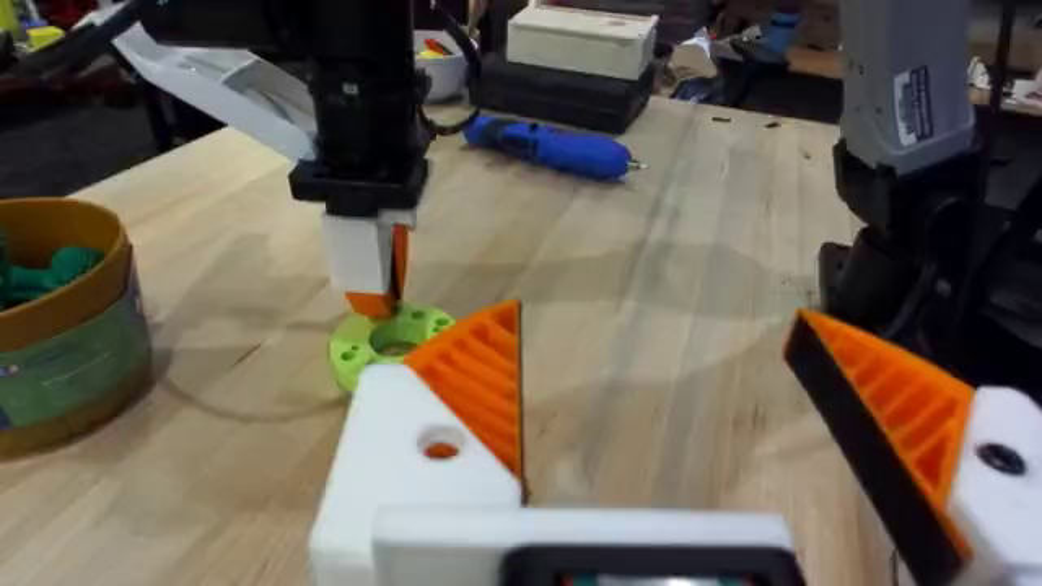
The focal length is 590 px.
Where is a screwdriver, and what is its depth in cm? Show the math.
Location: (546, 147)
Endpoints: (546, 166), (556, 127)
Span in pixels = √((556 - 546)² + (166 - 127)²) = 40 px
True span ≈ 4.5 cm
Depth = focal length · true span / span in pixels = 590 · 4.5 / 40 = 66.4 cm
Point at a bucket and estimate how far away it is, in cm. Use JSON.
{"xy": [67, 326], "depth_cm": 30.9}
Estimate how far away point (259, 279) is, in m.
0.486
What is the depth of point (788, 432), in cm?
37.9
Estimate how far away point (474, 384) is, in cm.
15.6
